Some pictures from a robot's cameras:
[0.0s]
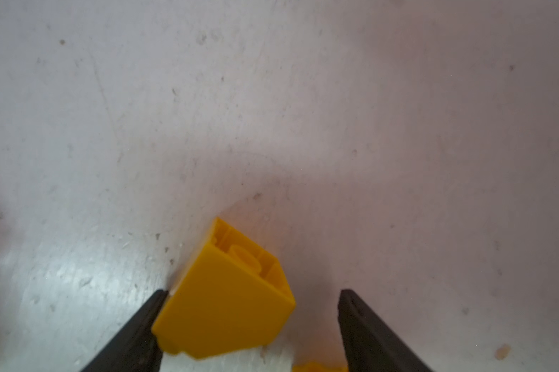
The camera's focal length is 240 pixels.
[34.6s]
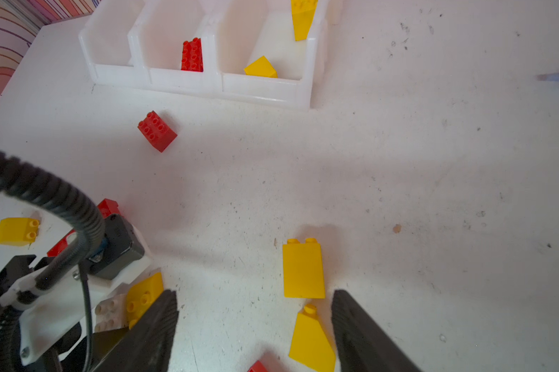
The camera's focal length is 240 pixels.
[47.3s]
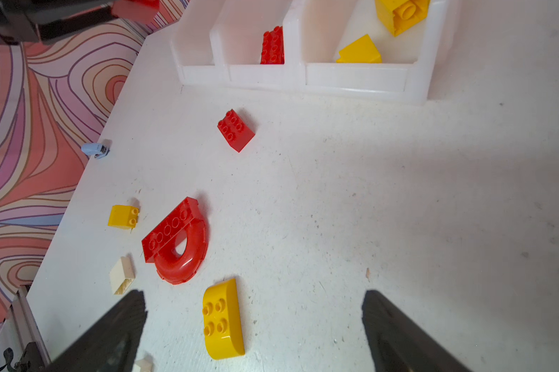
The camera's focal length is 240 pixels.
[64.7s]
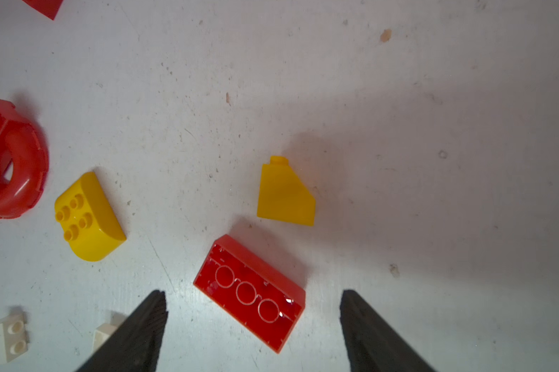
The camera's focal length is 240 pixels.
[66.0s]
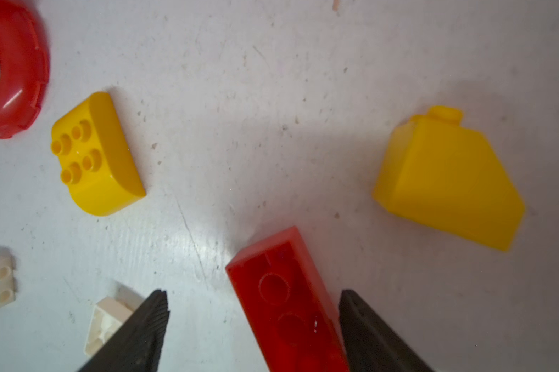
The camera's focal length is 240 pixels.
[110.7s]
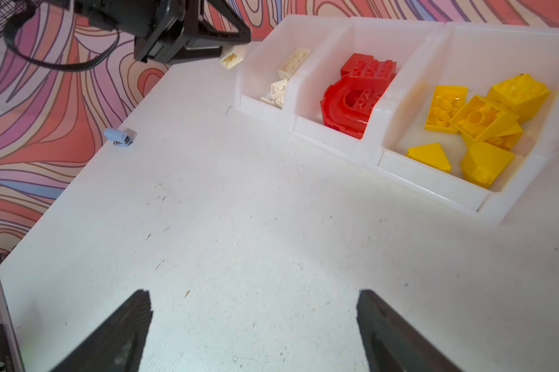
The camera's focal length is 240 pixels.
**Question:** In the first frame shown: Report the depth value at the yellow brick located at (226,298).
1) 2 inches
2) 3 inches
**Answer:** 2

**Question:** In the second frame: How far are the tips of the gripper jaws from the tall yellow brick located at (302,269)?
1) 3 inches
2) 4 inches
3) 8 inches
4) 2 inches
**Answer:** 2

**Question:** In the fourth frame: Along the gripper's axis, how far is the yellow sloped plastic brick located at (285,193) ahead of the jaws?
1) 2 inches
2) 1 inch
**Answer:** 1

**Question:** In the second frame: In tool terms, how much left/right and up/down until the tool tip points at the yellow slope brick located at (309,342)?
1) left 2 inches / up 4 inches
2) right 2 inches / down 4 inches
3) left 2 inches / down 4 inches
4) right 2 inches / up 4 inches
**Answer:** 2

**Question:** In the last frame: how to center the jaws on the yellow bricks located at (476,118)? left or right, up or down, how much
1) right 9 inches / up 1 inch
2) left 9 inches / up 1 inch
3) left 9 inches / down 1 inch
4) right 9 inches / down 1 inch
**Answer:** 1

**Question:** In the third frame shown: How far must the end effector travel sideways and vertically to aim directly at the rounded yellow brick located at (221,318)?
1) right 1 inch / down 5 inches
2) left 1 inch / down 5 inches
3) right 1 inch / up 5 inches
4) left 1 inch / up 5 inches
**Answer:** 2

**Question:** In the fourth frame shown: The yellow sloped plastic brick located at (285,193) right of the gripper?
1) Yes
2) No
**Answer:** 1

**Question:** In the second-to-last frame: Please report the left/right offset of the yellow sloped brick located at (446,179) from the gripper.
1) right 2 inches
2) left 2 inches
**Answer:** 1

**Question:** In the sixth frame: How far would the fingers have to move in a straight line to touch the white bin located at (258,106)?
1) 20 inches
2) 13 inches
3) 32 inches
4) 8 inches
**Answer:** 2

